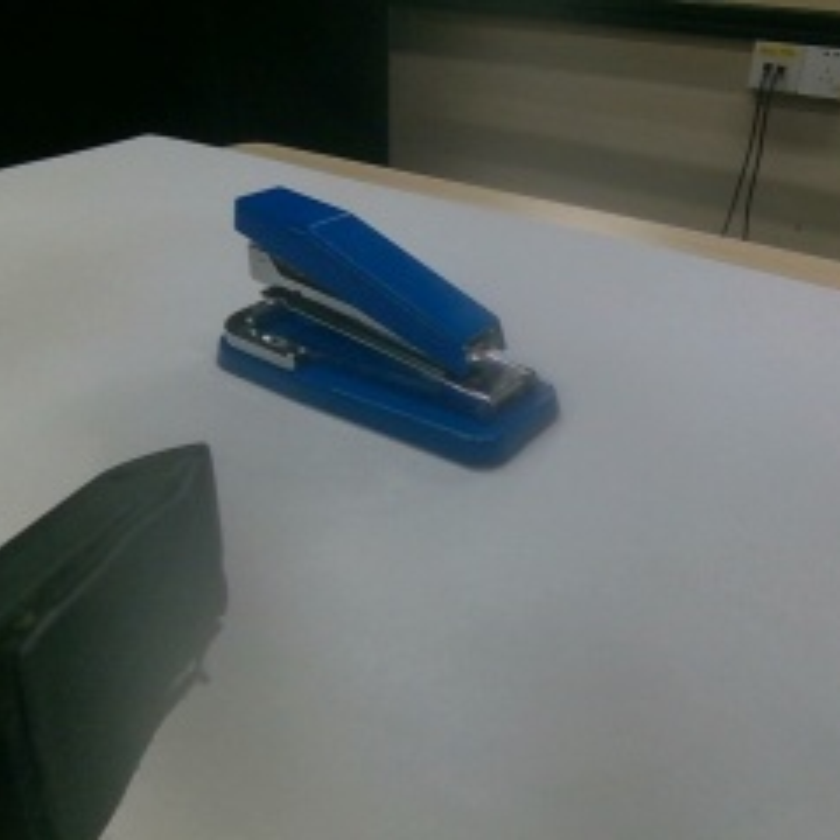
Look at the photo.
the stapler at 369,341 grasp width - 59 millimetres
